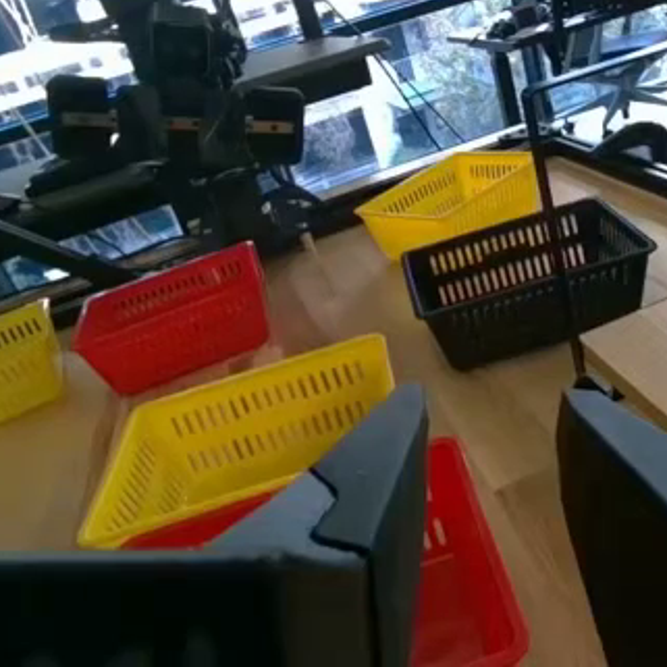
gripper close to the yellow basket at 223,439: should it move right or left to back off?
right
Tell me whether the yellow basket at 223,439 needs to go down or up in the image to reach the black basket at 468,306.
up
Someone wants to drag the black basket at 468,306 to the yellow basket at 223,439. Do they drag it right or left in the picture?
left
